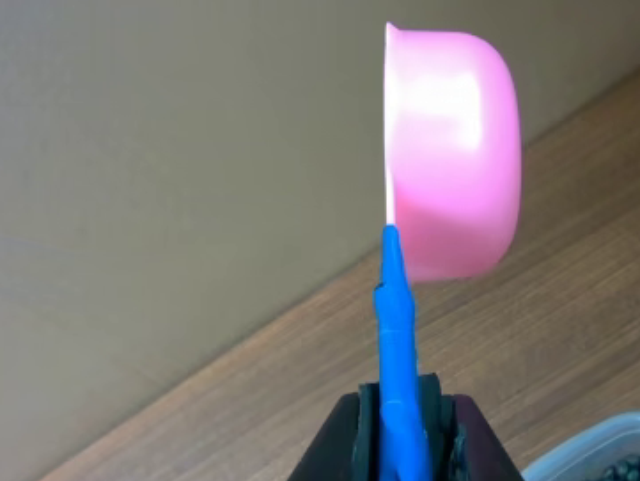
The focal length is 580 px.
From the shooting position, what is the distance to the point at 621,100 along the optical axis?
1.803 ft

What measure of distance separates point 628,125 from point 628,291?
0.191 meters

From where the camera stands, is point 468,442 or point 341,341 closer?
point 468,442

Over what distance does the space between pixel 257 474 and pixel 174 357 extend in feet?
0.509

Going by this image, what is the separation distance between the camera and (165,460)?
576mm

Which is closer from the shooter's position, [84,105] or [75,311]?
[84,105]

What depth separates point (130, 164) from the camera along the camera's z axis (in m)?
0.465

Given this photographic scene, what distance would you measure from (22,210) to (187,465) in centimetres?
26.8

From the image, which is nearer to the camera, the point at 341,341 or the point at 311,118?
the point at 311,118

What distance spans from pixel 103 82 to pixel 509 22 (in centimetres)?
33.3

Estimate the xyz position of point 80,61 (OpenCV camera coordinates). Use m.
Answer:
(-0.158, -0.121, 0.408)

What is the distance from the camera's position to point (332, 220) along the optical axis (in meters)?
0.561

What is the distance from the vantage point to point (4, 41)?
1.271ft

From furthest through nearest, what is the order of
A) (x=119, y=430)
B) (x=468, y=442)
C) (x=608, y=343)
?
(x=119, y=430) > (x=608, y=343) > (x=468, y=442)

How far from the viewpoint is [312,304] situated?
0.599 m

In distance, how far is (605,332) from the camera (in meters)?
0.429

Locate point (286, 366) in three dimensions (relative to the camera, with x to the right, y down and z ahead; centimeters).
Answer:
(-2.9, 12.0, 56.9)

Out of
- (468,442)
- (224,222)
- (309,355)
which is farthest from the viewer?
(309,355)

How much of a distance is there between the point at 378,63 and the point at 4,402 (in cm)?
45.5

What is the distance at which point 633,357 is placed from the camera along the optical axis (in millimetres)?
407

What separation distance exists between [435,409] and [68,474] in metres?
0.639

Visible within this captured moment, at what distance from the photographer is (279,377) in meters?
0.567

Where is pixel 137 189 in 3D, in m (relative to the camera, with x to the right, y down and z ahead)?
(-0.141, -0.041, 0.480)
